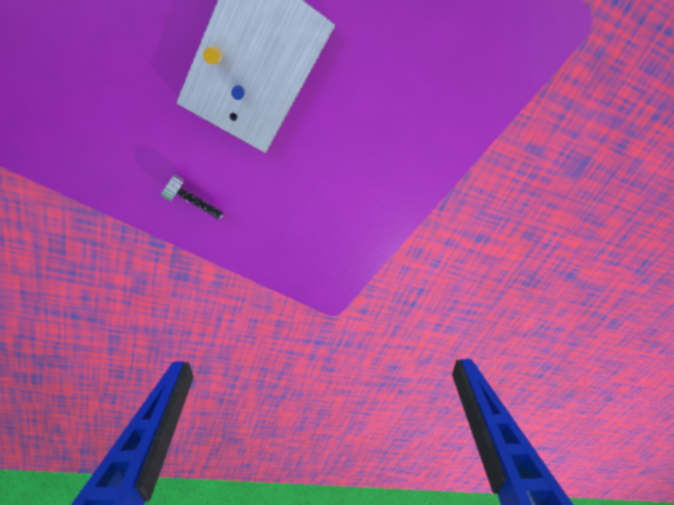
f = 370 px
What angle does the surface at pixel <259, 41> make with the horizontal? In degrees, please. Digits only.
0

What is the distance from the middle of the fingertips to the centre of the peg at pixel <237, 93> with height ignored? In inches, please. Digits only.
2.8

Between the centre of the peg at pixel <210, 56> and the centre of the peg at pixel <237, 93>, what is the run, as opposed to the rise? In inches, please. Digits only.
0.9

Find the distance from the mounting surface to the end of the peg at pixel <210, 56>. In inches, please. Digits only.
0.6

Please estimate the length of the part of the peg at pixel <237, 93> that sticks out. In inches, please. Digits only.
0.3

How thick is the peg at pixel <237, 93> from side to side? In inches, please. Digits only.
0.3

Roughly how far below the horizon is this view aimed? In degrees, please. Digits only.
57

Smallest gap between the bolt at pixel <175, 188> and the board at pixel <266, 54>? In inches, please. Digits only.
1.9

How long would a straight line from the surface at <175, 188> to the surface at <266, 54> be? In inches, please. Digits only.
4.4

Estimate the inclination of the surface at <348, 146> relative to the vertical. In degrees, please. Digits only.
90

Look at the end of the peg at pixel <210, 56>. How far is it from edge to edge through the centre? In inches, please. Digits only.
0.3

